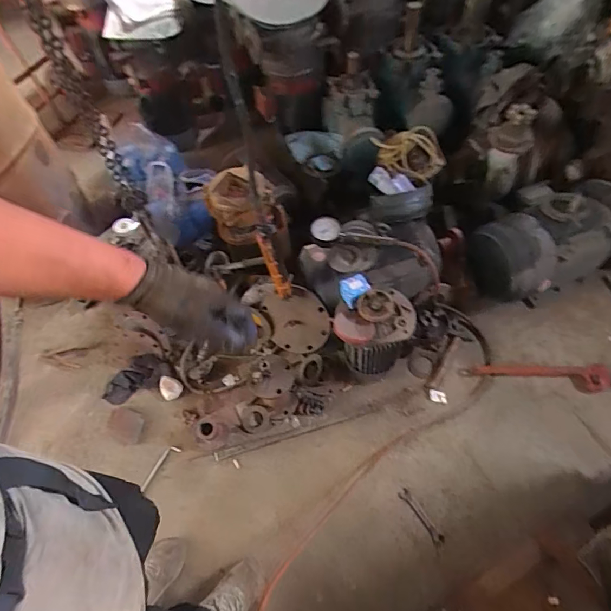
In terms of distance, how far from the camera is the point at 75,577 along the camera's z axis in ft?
1.224

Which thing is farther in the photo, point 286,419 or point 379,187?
point 379,187

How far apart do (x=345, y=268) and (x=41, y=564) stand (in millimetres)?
1168

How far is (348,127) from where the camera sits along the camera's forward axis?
1.909 m

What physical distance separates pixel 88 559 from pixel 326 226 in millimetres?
1138

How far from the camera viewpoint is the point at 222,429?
1.407m

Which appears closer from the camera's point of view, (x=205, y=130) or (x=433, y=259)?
(x=433, y=259)

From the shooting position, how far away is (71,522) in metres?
0.401

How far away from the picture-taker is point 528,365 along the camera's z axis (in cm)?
149.1

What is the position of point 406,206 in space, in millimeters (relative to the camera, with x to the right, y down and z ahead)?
(351, -339, 1474)

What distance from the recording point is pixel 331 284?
4.687 feet

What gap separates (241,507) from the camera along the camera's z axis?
50.73 inches

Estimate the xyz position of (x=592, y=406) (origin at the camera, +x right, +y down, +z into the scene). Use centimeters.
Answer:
(98.2, 34.6, 139.8)

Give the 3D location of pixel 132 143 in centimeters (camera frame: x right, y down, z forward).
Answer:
(-78.7, -73.7, 199.4)

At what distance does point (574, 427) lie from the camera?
1355mm

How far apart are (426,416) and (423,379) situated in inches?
5.28

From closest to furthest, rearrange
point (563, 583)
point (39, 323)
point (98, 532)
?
1. point (98, 532)
2. point (563, 583)
3. point (39, 323)

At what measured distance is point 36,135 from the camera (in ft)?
5.024

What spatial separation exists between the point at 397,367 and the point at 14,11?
7.467 feet

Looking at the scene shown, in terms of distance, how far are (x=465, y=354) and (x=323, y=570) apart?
0.876 m

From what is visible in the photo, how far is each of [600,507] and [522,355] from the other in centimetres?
56.0

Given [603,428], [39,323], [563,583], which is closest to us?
[563,583]

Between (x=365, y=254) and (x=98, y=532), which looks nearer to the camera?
(x=98, y=532)
